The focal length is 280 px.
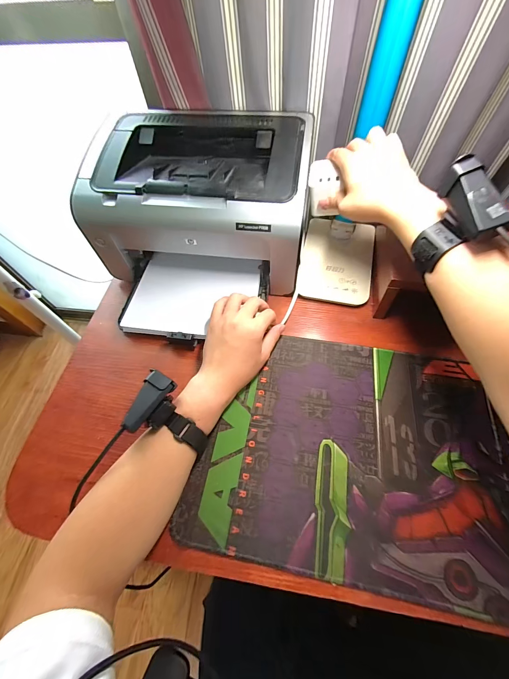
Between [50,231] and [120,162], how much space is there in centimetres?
107.7

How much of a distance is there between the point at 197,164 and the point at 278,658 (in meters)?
0.70

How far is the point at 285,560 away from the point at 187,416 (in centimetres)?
19.6

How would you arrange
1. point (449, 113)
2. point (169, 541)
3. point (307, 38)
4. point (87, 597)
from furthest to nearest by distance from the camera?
point (449, 113), point (307, 38), point (169, 541), point (87, 597)

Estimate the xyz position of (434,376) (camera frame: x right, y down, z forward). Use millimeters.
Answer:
(265, 54, 415)

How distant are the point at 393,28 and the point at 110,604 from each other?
700mm

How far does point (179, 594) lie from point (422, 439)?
92.1cm

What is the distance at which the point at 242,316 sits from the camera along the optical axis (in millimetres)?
399

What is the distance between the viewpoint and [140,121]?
0.46 m

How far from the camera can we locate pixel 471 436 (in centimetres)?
37.7

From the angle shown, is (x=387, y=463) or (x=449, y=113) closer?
(x=387, y=463)

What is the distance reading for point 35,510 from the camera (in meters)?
0.36

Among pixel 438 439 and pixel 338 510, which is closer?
pixel 338 510

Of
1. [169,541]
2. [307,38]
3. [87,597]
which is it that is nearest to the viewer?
[87,597]

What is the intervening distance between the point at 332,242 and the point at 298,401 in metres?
0.33

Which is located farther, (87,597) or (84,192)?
(84,192)

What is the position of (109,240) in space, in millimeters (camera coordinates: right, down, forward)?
(-235, -162, 458)

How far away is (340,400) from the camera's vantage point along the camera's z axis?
0.41m

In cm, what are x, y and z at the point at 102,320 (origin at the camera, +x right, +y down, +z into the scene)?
(-26.6, -3.4, 49.5)

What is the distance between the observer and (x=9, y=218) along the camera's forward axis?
3.609 feet

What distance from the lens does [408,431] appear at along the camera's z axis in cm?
38.1

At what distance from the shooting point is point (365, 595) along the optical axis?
0.30m

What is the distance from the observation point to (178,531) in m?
0.34
